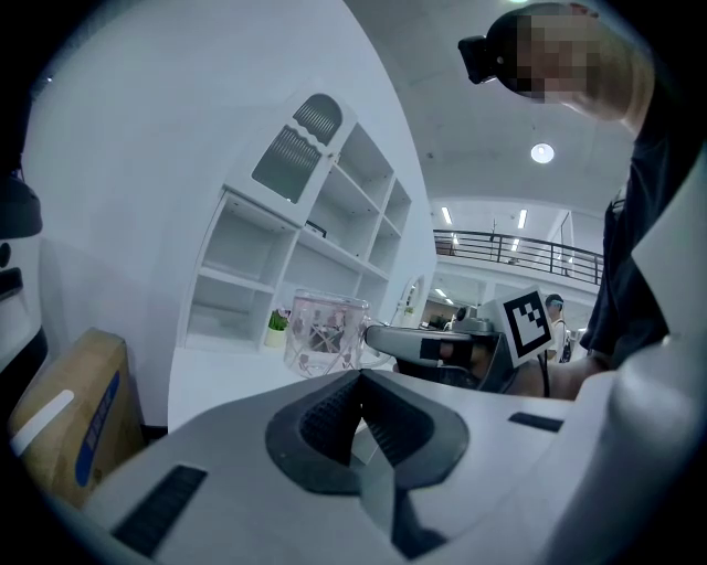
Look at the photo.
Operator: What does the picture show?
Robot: A fisheye view from a gripper shows a clear patterned cup and a small potted plant on a white surface beside a white shelf unit, with a person holding another device on the right.
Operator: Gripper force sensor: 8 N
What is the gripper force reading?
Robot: 8 N
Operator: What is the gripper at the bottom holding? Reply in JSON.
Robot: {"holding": null}
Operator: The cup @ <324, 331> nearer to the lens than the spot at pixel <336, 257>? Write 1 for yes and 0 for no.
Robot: 1
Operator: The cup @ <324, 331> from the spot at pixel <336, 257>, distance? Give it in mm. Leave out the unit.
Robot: 806
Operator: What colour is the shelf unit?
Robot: White
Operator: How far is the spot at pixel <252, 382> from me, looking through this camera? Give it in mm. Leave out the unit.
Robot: 395
